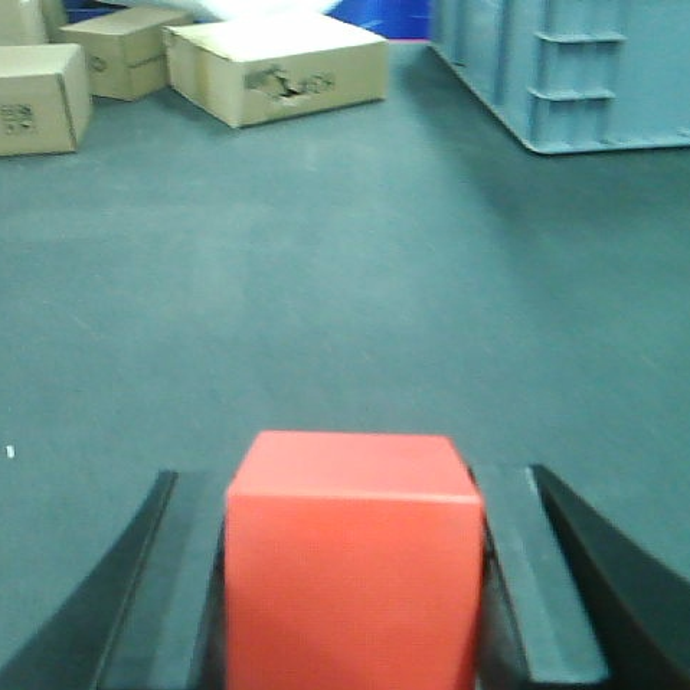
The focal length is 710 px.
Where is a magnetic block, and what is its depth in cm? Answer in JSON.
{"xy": [353, 539], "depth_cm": 8.8}
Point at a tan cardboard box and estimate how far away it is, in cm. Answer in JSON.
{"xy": [251, 71], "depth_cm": 89.1}
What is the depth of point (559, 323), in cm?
54.4
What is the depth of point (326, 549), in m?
0.09
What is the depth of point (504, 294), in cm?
58.0
